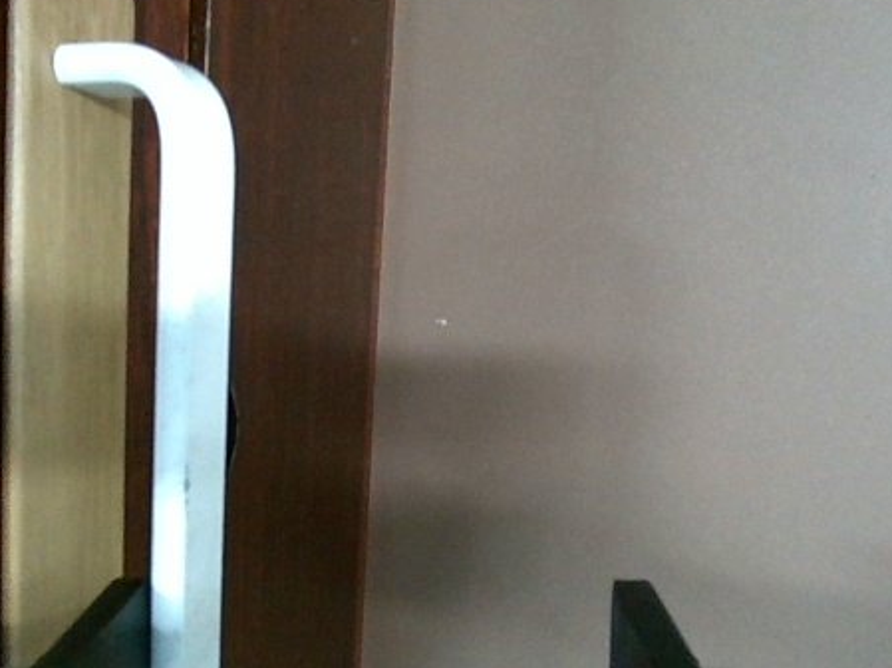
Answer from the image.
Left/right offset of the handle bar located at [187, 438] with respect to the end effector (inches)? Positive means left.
+1.3

